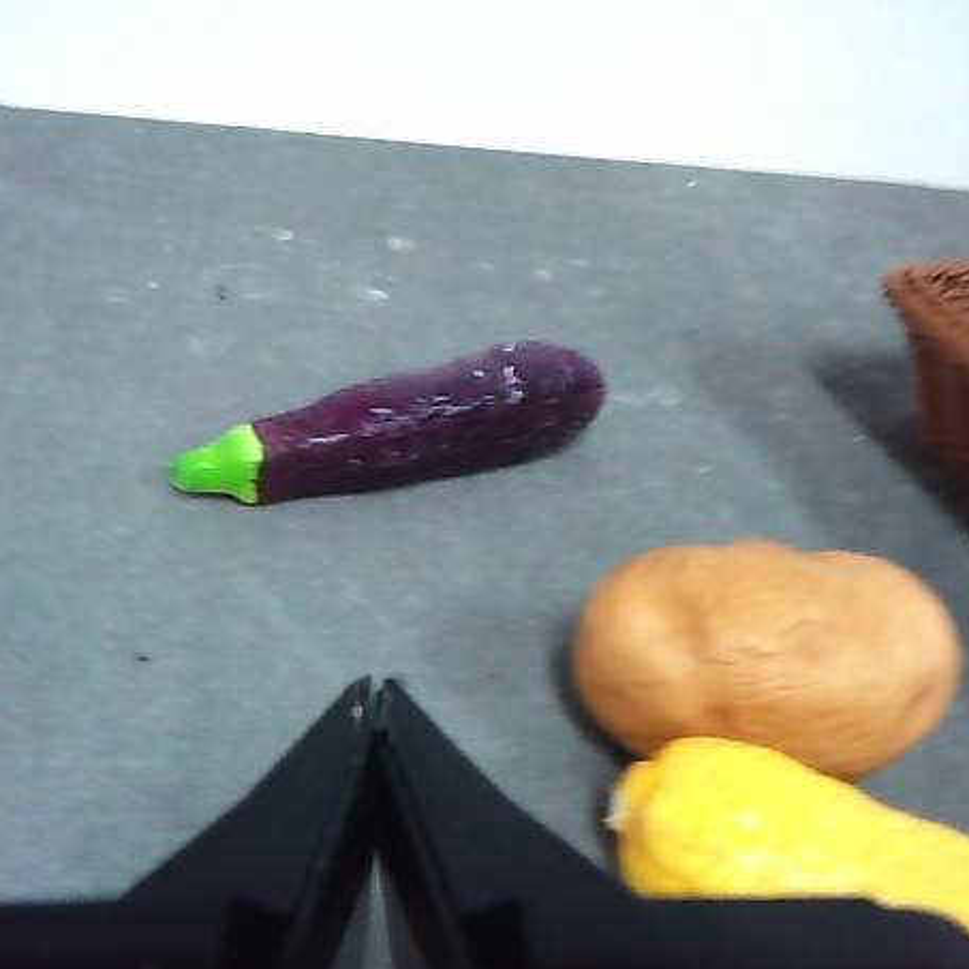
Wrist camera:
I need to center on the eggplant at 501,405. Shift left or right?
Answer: Going by the photo, right.
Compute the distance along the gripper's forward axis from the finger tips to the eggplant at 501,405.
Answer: That'd be 9 in.
